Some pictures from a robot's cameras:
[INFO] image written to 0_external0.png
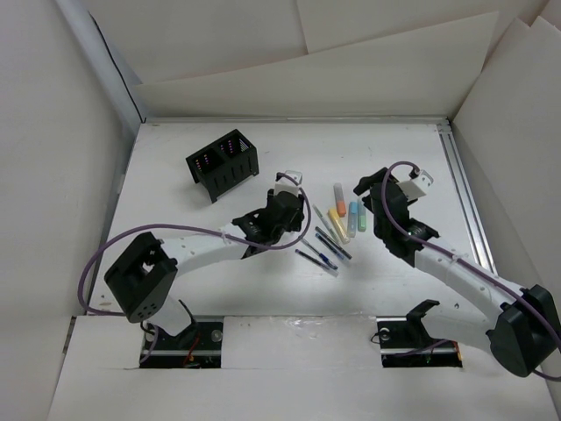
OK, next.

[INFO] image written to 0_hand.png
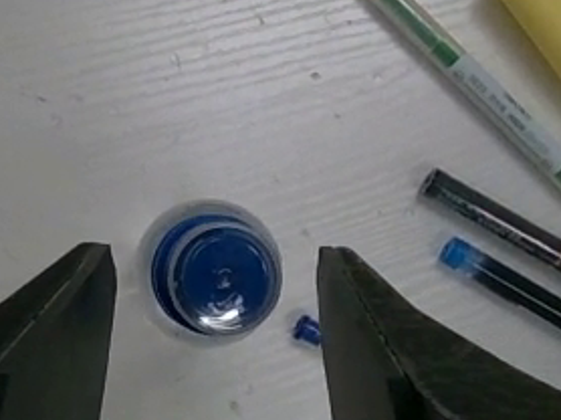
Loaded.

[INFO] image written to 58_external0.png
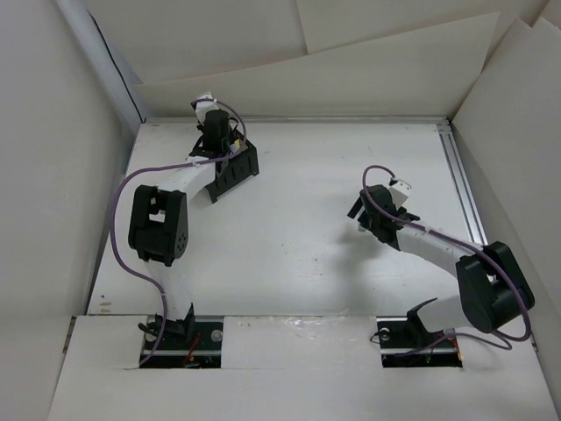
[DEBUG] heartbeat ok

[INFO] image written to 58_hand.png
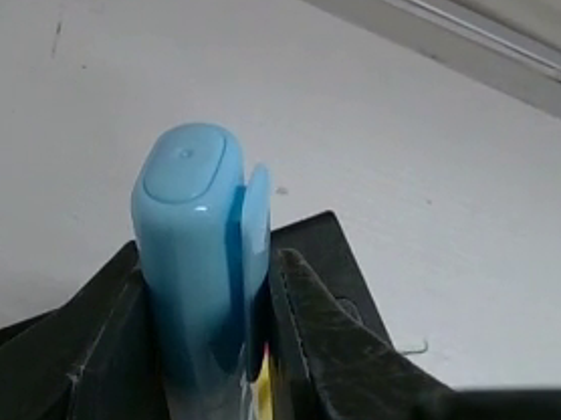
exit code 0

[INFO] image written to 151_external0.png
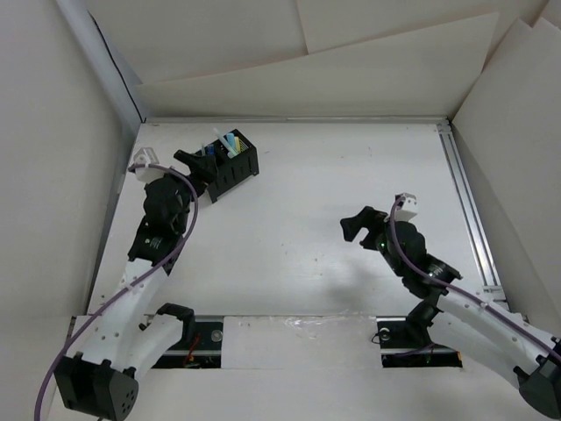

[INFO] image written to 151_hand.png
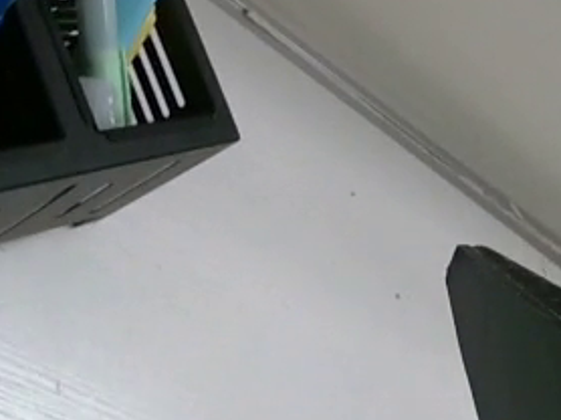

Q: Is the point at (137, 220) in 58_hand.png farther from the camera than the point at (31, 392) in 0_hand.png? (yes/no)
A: Yes
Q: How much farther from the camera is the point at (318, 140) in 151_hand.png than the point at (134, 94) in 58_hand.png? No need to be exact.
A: 0.34 m
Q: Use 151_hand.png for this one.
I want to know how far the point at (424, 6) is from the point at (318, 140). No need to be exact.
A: 0.14 m
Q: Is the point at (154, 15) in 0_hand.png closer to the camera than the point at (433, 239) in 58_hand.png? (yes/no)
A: Yes
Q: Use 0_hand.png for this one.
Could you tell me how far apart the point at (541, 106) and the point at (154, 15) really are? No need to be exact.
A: 0.13 m
